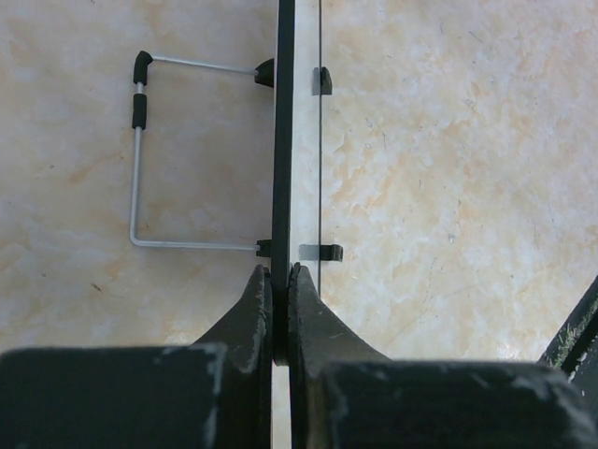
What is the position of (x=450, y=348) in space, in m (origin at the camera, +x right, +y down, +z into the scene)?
(0.146, 0.119, 0.393)

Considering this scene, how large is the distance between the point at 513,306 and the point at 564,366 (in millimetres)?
96

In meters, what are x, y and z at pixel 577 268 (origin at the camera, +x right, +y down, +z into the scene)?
(0.338, 0.054, 0.498)

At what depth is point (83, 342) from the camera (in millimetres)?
268

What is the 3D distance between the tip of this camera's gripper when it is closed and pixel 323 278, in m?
0.207

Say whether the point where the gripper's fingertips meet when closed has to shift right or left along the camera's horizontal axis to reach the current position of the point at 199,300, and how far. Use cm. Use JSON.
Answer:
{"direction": "left", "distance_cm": 7.0}

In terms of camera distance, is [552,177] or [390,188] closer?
[390,188]

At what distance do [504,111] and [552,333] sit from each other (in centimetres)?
26.4

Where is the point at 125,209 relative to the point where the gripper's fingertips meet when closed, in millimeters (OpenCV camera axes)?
(-124, -31, 147)

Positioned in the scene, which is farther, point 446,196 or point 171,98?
point 446,196

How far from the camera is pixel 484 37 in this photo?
51.4 centimetres

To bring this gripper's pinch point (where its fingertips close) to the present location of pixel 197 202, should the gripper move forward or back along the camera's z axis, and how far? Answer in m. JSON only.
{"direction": "forward", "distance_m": 0.171}

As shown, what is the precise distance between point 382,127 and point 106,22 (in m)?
0.268

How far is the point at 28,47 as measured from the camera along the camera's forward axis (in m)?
0.291

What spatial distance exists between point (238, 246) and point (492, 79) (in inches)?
15.46

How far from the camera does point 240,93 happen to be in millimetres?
355

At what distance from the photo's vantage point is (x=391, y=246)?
0.389m

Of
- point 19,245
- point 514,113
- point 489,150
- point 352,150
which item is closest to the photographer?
point 19,245

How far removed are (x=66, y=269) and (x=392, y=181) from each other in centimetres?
29.7

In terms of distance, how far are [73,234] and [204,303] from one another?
0.348 feet

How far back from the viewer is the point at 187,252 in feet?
1.013

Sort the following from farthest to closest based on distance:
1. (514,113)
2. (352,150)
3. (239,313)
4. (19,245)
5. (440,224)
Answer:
(514,113) → (440,224) → (352,150) → (19,245) → (239,313)

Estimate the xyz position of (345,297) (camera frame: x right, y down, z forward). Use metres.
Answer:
(0.040, 0.065, 0.358)

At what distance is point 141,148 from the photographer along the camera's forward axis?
31.0 cm

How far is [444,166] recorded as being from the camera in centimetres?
44.0

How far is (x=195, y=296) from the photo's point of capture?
30.5cm
